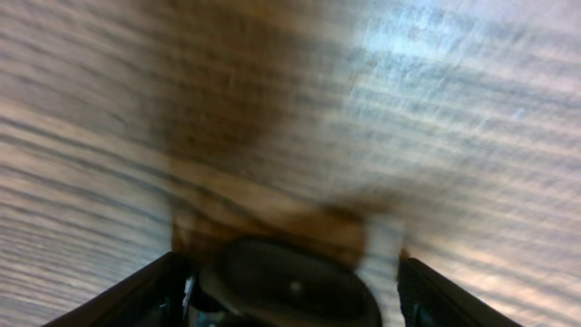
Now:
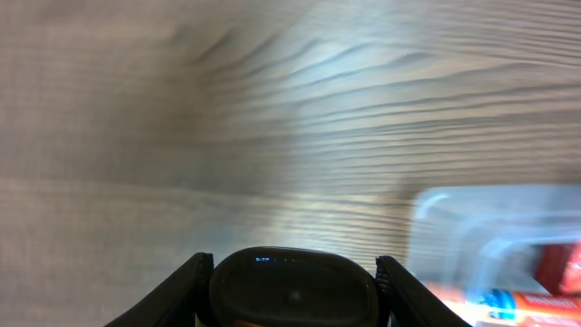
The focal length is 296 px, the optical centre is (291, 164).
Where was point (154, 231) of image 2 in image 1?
[70, 239]
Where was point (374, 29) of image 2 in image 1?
out of view
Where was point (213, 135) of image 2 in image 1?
[297, 22]
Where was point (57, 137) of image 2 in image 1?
out of view
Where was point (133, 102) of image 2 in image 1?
out of view
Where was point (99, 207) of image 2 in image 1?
out of view
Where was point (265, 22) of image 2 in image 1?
out of view
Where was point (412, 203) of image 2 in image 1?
out of view
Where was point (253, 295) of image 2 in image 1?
on the gripper
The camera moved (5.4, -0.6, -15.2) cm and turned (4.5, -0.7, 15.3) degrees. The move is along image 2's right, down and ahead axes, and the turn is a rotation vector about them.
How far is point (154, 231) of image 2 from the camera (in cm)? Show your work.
In image 1: (70, 239)
Lens distortion: small
Without the rotation = (70, 239) rotated by (-4.5, 0.7, -15.3) degrees = (100, 320)
Shift in y = 320 - 231 = 89 px
Pixels from centre = 320 - 164 = 156 px
Depth = (focal length * move down - pixels from centre * move ahead) / shift = (296 * (-0.6) - 156 * (-15.2)) / 89 = (-177.6 - (-2371.2)) / 89 = 2193.6 / 89 = 24.6 cm
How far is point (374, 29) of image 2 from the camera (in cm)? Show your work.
In image 1: out of view, so can't triangulate
Depth: about 21.5 cm
